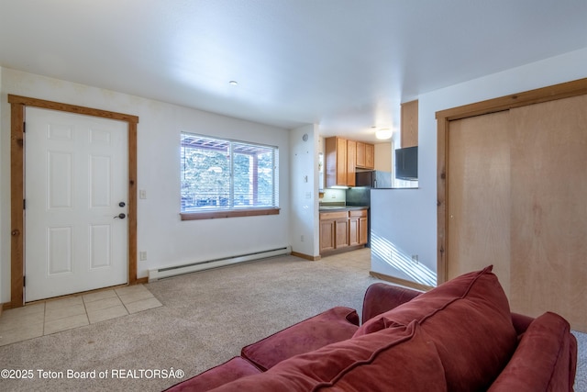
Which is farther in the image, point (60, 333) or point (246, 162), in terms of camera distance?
point (246, 162)

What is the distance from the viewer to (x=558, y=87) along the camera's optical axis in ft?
7.73

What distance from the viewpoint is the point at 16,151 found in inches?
108

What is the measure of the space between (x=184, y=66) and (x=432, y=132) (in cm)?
279

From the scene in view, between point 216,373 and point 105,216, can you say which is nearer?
point 216,373

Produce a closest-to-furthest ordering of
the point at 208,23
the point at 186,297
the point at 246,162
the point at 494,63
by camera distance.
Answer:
1. the point at 208,23
2. the point at 494,63
3. the point at 186,297
4. the point at 246,162

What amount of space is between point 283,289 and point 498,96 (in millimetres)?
3060

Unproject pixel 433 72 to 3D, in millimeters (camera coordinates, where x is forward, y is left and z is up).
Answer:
(2719, -1386, 1227)

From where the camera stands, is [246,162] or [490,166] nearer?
[490,166]

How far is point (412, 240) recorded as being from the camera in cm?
347

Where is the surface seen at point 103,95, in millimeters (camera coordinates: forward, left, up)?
(3246, 2252, 1183)

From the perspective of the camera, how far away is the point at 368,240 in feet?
19.6

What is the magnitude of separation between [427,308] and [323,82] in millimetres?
2681

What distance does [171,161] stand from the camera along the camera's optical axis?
379 cm

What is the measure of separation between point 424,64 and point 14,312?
14.9 ft

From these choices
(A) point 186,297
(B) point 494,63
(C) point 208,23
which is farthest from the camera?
(A) point 186,297

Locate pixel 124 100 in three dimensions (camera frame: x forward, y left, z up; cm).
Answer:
(339, 209, 118)

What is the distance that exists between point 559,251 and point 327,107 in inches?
114

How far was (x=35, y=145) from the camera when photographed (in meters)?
2.86

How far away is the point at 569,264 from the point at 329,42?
9.00 feet

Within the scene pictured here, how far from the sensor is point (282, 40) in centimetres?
218

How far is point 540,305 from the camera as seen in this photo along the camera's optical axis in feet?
8.09

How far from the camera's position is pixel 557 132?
239 centimetres
